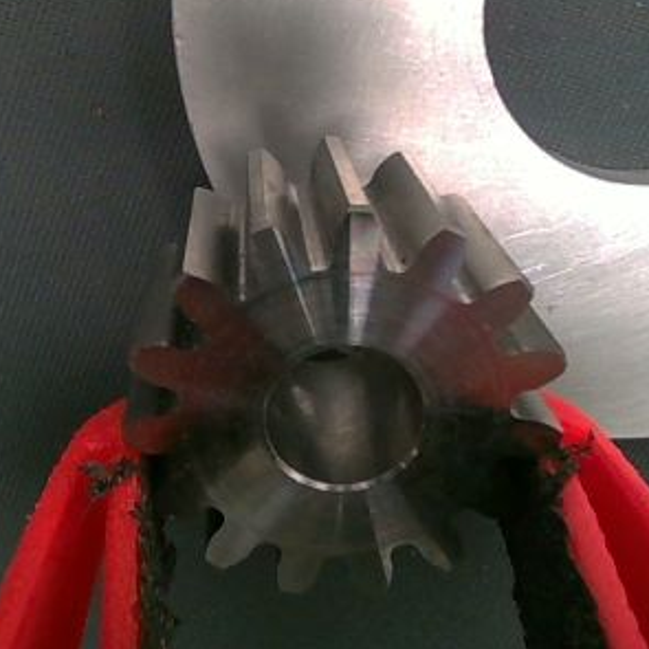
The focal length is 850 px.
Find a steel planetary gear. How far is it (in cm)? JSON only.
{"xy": [342, 355], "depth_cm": 8.1}
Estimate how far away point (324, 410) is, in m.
0.083
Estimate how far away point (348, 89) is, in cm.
12.1
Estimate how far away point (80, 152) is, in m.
0.134
